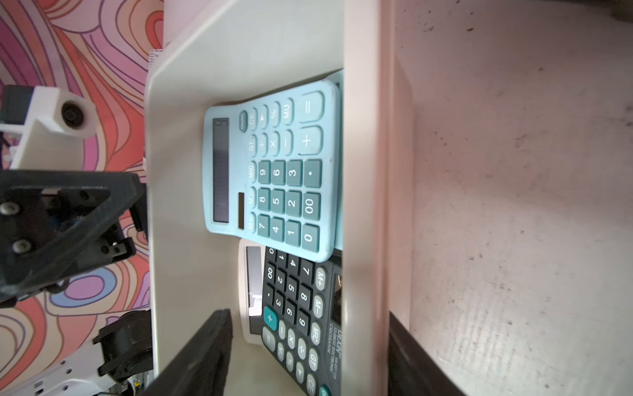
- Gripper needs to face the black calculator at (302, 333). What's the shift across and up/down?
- Left by 0.4 cm, down by 8.5 cm
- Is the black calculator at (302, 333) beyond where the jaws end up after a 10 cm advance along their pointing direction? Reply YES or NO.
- NO
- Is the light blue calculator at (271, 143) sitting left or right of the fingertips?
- Left
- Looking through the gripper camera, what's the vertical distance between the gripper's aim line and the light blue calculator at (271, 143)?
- Up by 4.7 cm
